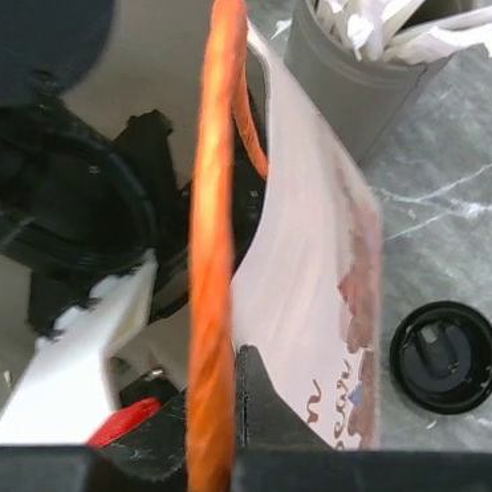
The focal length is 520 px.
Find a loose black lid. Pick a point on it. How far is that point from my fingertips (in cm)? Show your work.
Where the fingertips would meet: pixel (237, 357), depth ≈ 14.9 cm
Loose black lid: pixel (446, 357), depth ≈ 42.4 cm
Ahead = object depth - fingertip depth = 42.4 - 14.9 = 27.5 cm
Right of the fingertips ≈ 16.0 cm
Down from the fingertips ≈ 3.4 cm
Total distance = sqrt(ahead^2 + right^2 + down^2) = sqrt(27.5^2 + 16.0^2 + 3.4^2) = 32.0 cm
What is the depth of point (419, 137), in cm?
45.7
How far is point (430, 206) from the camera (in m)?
0.449
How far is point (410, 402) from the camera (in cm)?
42.4
